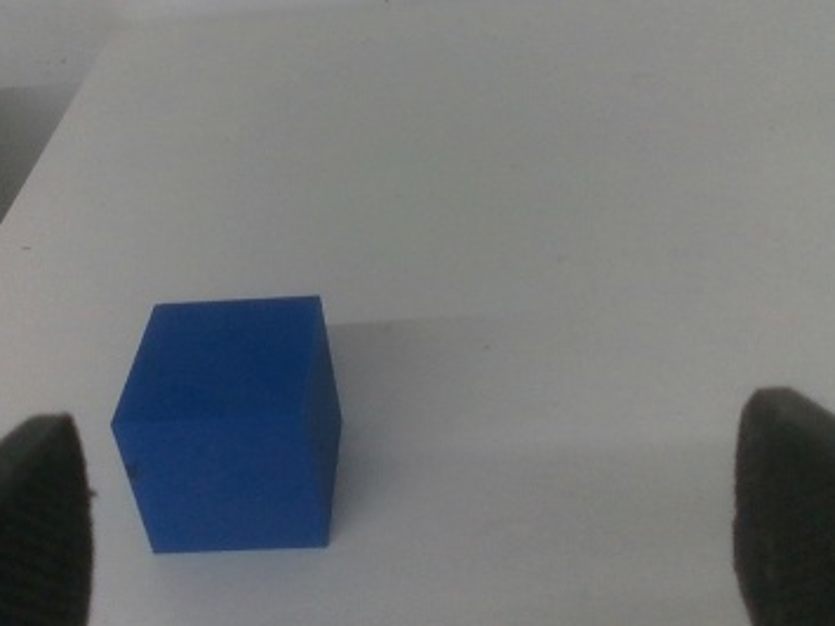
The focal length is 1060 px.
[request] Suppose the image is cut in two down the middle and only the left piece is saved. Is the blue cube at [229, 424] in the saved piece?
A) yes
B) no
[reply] A) yes
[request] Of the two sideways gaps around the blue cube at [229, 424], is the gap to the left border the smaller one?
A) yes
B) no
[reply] A) yes
